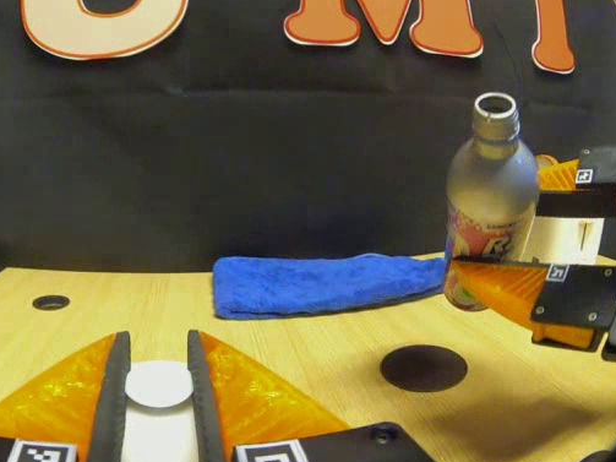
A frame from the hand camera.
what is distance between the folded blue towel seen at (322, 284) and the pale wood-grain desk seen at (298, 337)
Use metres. roughly 0.123 m
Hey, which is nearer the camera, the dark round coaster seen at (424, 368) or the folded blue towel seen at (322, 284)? The dark round coaster is closest.
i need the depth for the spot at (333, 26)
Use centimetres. It's about 53.0 cm away.
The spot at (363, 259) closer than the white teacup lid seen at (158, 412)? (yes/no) no
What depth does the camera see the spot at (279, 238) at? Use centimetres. 66.1 cm or so.
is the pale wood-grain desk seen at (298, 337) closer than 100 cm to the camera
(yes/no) yes
